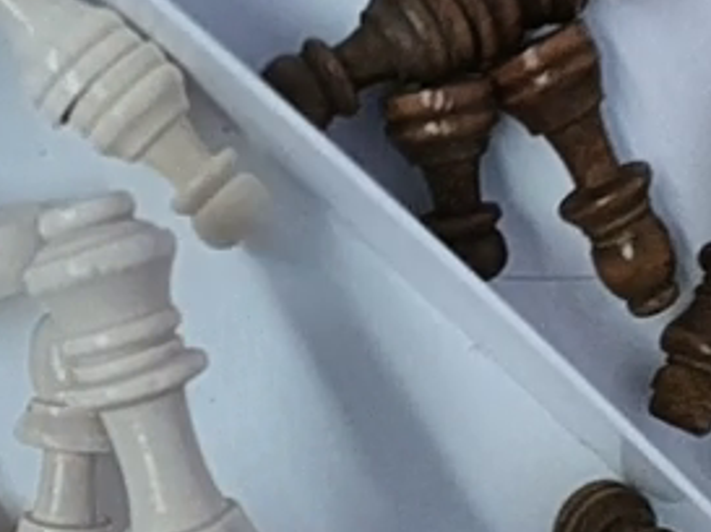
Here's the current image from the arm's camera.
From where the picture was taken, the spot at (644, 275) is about 12.1 centimetres away.
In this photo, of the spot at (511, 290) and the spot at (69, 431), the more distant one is the spot at (511, 290).
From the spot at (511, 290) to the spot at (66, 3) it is 7.4 centimetres.
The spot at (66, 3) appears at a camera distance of 10.5 centimetres.
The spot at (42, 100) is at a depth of 10.6 centimetres.
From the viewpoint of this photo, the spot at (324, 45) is 11.2 centimetres away.
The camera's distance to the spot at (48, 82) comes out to 10.5 centimetres.
